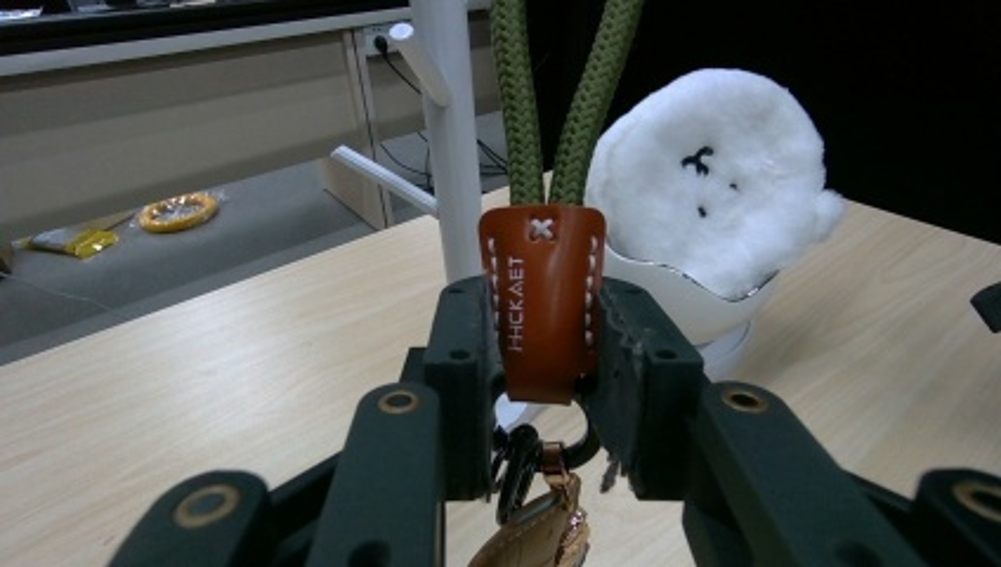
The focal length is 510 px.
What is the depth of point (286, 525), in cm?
6.4
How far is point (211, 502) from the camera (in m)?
0.056
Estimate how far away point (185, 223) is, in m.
1.937
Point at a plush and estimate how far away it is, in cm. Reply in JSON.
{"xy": [714, 199], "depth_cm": 29.2}
